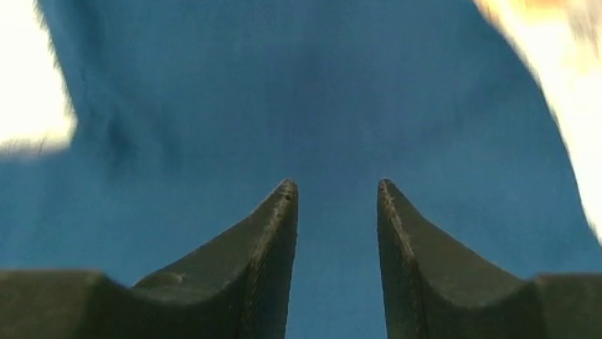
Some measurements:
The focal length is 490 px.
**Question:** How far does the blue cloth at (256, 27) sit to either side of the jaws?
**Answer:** 0.036 m left

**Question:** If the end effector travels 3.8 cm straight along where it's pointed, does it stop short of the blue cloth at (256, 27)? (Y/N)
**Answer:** Y

